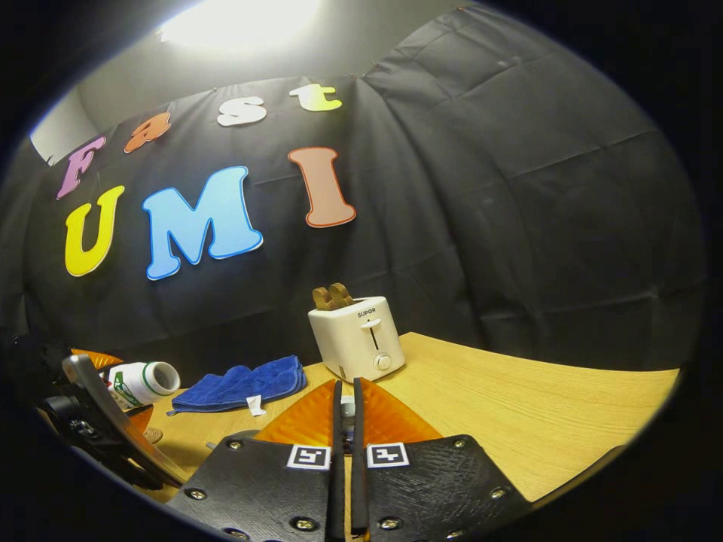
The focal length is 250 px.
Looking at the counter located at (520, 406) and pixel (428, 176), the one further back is pixel (428, 176).
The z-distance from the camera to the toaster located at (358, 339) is 41.3 centimeters.
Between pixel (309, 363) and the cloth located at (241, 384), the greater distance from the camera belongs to pixel (309, 363).
